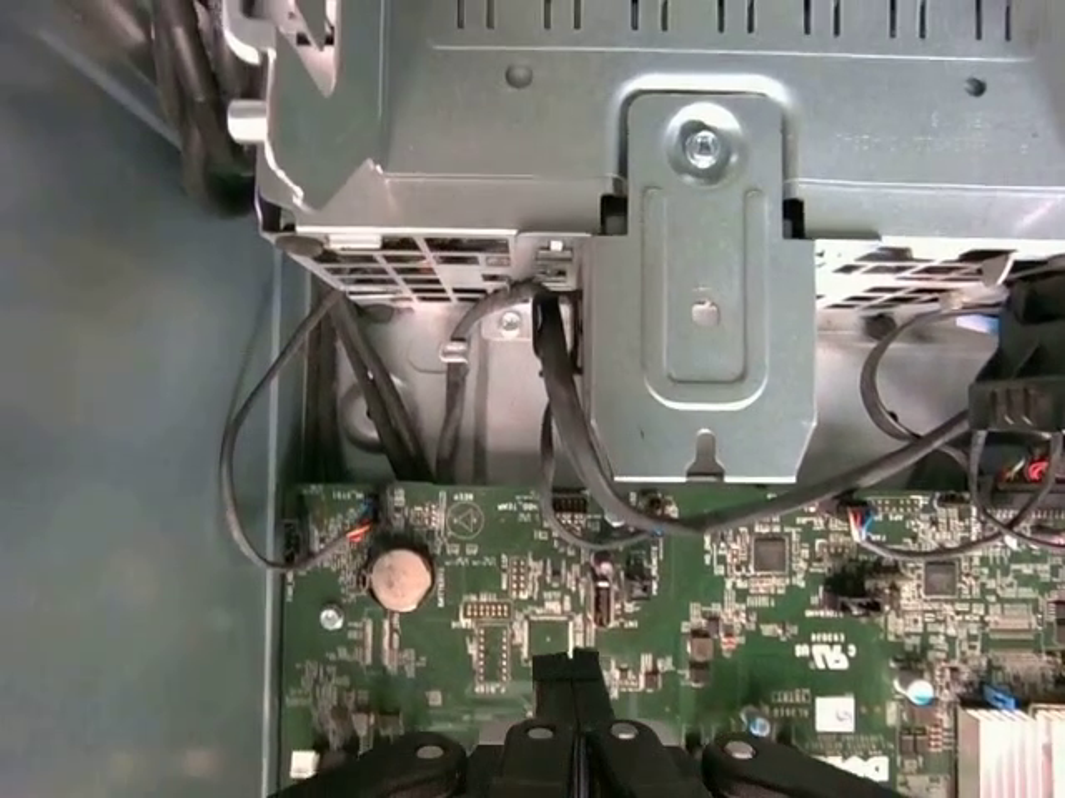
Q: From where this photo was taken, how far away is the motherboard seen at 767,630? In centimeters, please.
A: 22.0 centimeters.
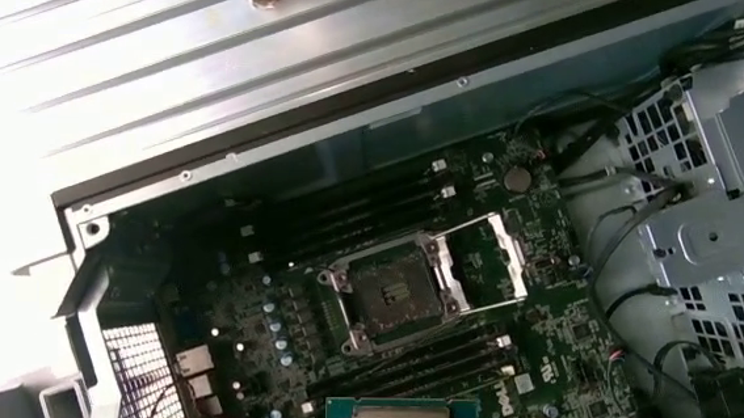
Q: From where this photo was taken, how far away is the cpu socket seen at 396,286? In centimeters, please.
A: 38.9 centimeters.
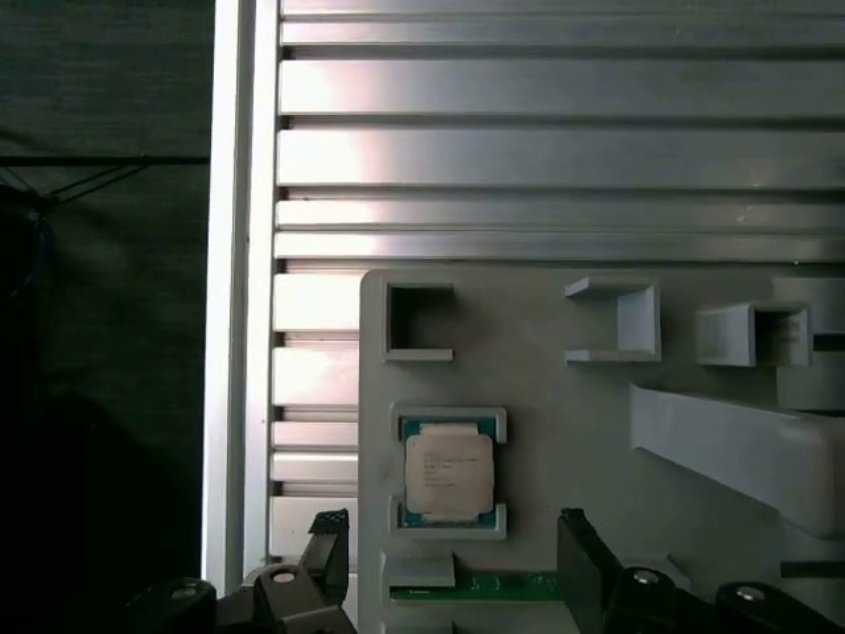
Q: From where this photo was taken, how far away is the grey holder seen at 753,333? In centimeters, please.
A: 23.2 centimeters.
